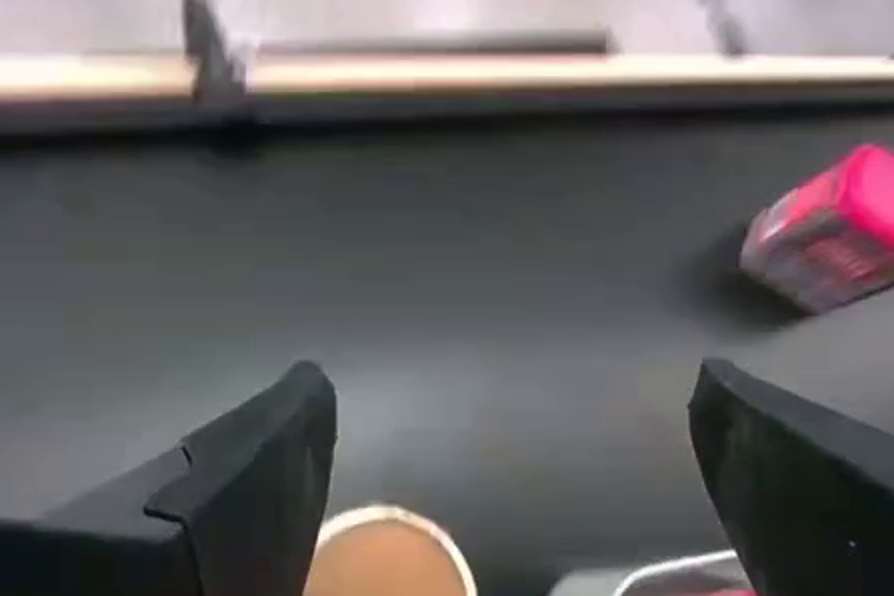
Give the depth of the red cube-like box near [861, 229] relative to the camera. In mm, please. No need to be exact.
It's roughly 322 mm from the lens.
Give the depth of the tan lid near [413, 587] relative to the camera. In mm, please. No need to be exact.
It's roughly 195 mm from the lens.
Tell me the horizontal and vertical moves to align the end effector with the tan lid near [413, 587]. In mm, please. No need to be exact.
Needs 22 mm left and 98 mm down to point at the tan lid near [413, 587].
Give the lateral move that would center the gripper on the red cube-like box near [861, 229]. In mm, please. No need to be exact.
For the red cube-like box near [861, 229]: 194 mm right.
